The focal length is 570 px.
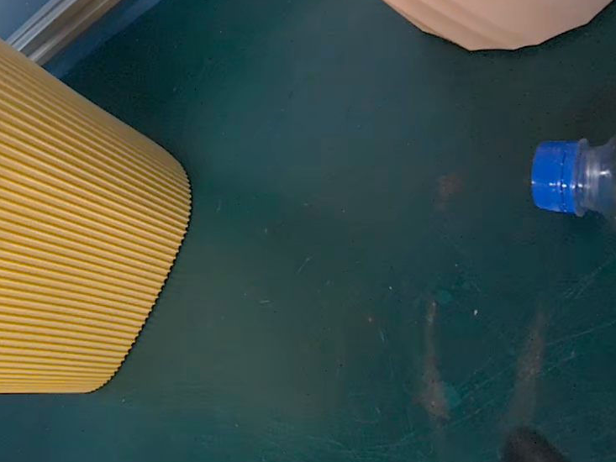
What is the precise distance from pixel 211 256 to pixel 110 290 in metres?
0.076

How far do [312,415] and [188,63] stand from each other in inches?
11.80

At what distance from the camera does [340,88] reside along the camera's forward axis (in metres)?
0.395

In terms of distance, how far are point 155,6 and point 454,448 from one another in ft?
1.482

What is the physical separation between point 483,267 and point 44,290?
0.855 ft

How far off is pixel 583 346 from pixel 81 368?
0.316 m

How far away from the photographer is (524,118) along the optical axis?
0.325m

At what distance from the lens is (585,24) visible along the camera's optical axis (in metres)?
0.319

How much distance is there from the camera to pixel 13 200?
308mm

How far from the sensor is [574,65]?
1.045 ft

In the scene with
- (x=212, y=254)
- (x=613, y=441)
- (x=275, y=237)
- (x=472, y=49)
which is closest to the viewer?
(x=613, y=441)

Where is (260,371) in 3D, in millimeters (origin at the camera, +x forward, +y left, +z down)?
(376, 33, 81)

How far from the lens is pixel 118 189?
0.374m

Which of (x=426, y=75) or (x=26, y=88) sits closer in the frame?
(x=26, y=88)

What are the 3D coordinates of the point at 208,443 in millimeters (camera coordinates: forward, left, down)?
(384, 68, 126)

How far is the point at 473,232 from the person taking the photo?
0.326 m

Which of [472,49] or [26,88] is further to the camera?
[472,49]

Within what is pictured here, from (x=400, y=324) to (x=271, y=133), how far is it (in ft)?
0.531

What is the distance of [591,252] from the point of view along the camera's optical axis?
29.6 centimetres

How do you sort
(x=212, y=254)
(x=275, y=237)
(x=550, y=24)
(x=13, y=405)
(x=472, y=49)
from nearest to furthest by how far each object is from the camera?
(x=550, y=24)
(x=472, y=49)
(x=275, y=237)
(x=212, y=254)
(x=13, y=405)

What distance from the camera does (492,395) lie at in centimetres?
30.5

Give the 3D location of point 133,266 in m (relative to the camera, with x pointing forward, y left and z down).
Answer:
(0.404, 0.129, 0.023)

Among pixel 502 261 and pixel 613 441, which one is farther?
pixel 502 261
